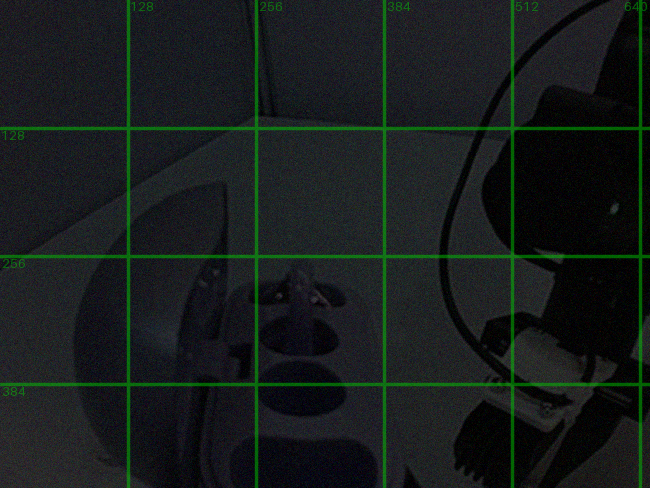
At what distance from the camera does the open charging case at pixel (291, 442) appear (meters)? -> 0.071 m
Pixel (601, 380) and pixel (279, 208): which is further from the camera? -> Pixel (279, 208)
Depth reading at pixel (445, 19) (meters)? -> 0.803 m
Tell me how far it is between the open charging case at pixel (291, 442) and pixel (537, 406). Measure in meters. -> 0.193 m
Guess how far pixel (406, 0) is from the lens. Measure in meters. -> 0.816 m
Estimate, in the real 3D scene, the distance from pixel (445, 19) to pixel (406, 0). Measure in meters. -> 0.067 m
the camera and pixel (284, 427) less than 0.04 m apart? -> No
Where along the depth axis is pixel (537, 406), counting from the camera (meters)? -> 0.233 m
